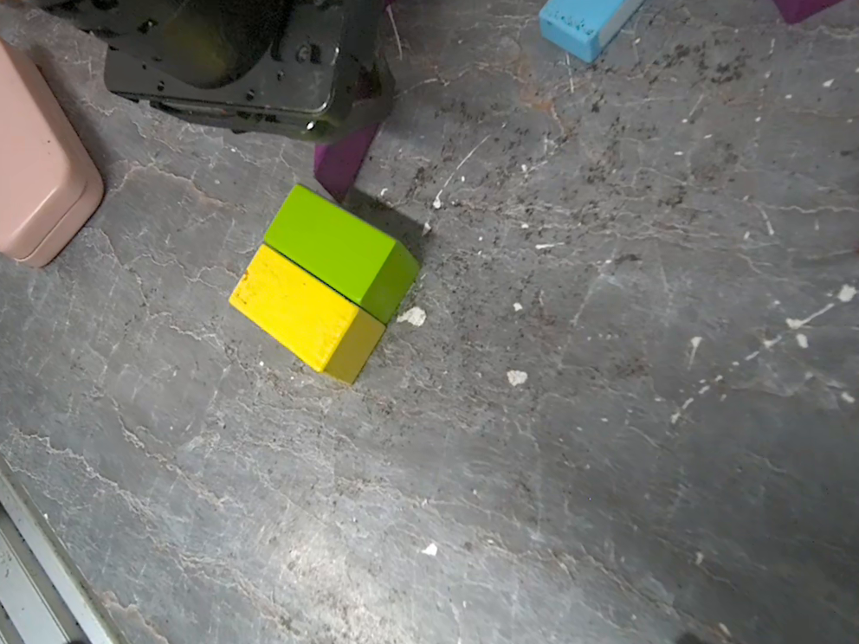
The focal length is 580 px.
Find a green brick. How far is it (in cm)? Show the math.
Location: (360, 260)
Endpoints: (279, 212), (406, 292)
Size in the image = √((406 - 279)² + (292 - 212)²) = 150 px
Actual size ≈ 6.6 cm
Depth = focal length × actual size / size in the image = 580 × 6.6 / 150 = 25.5 cm
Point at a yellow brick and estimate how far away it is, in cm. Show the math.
Location: (280, 297)
Endpoints: (243, 275), (366, 359)
Size in the image = √((366 - 243)² + (359 - 275)²) = 149 px
Actual size ≈ 6.4 cm
Depth = focal length × actual size / size in the image = 580 × 6.4 / 149 = 24.9 cm
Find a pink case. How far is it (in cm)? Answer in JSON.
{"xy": [25, 167], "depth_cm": 33.9}
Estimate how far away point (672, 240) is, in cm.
22.3
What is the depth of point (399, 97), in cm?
28.7
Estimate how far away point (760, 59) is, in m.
0.227
